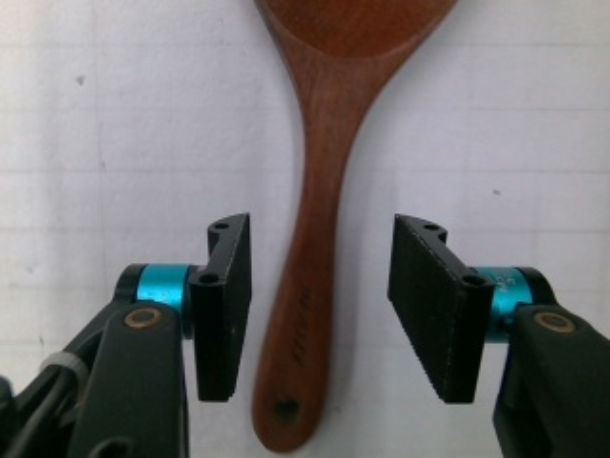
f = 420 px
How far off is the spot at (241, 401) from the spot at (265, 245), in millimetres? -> 56 millimetres
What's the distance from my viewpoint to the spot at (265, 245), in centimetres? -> 13.6 centimetres
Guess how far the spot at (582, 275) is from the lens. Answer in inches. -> 5.6 inches
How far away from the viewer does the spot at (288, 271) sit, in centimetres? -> 12.5 centimetres
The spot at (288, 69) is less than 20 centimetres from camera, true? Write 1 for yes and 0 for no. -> 1
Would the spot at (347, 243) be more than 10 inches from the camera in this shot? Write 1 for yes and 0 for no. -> 0
